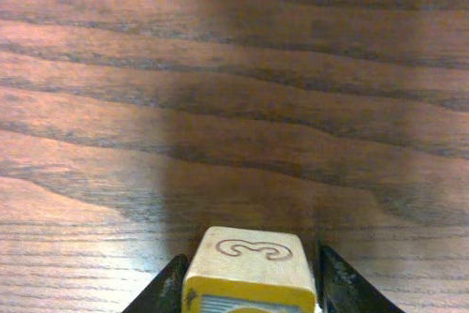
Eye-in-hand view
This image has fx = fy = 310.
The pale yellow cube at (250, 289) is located 2.6 cm from the end effector's fingertips.
